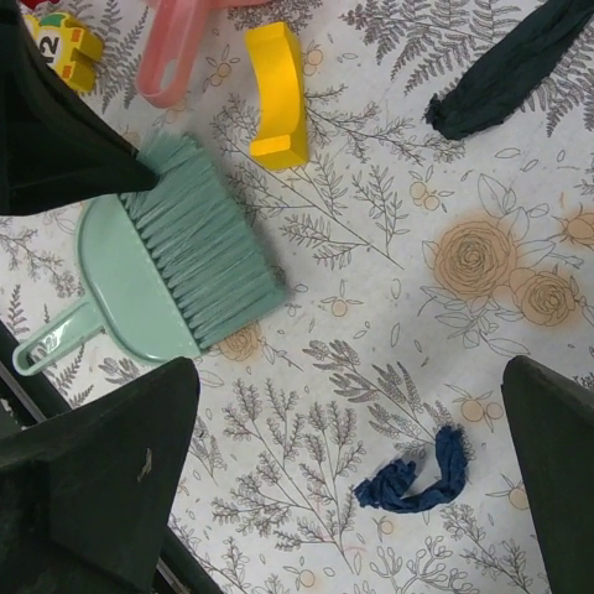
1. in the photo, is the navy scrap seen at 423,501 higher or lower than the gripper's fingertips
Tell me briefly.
The navy scrap seen at 423,501 is lower in the photo.
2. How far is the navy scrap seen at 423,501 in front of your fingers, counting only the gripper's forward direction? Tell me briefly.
It's 0.5 inches.
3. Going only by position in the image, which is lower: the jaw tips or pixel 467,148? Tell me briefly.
In the image, the jaw tips appear lower than pixel 467,148.
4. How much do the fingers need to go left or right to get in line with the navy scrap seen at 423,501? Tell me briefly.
Just about 1.4 inches right.
